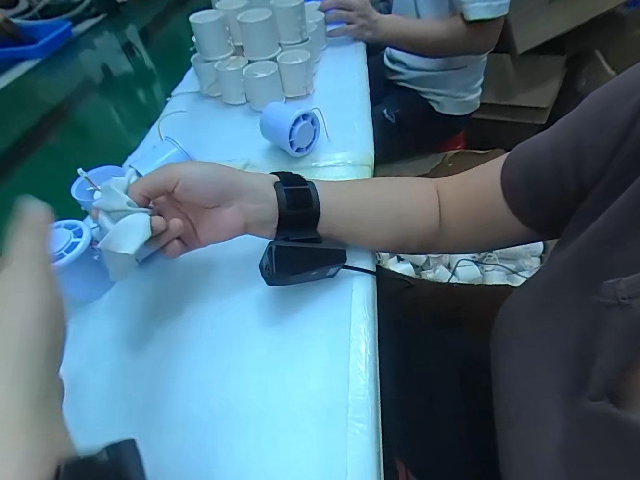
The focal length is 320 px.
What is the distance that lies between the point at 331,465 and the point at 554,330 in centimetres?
16.2

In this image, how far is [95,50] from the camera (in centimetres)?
95.1

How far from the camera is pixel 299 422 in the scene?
0.225 metres

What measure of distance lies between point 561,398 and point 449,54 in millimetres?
711

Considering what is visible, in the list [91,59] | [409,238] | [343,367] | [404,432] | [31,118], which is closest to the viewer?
[343,367]

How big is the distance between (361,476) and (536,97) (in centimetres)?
158.7

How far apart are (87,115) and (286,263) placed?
1.311 meters

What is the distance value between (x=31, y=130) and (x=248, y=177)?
52.23 inches

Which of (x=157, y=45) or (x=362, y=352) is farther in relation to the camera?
(x=157, y=45)

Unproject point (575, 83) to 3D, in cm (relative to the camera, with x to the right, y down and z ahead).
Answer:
(102.2, -62.4, 128.6)

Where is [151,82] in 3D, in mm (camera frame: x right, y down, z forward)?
(-589, -554, 1128)

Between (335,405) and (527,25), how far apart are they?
1453mm

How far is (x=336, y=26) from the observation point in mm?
620

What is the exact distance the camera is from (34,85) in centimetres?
100.7

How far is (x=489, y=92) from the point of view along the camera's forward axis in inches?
50.97

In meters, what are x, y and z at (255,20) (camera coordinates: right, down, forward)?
(-0.092, -0.312, 0.458)

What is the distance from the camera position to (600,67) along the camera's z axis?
4.062 feet

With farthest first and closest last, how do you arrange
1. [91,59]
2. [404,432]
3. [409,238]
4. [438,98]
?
[91,59] → [438,98] → [404,432] → [409,238]

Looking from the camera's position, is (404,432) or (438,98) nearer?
(404,432)

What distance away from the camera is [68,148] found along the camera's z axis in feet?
4.050

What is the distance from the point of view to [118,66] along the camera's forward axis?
3.369ft

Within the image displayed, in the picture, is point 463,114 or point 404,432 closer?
point 404,432

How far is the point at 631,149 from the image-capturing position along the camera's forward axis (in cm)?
16.5
